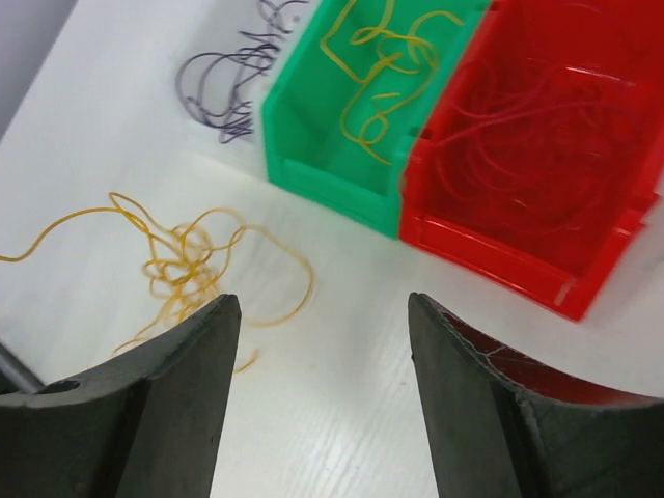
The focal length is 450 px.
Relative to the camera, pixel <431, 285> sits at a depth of 32 centimeters.
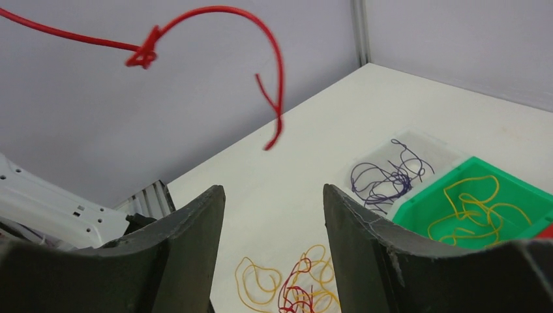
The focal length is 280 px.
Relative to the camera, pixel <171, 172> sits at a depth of 77 centimeters.
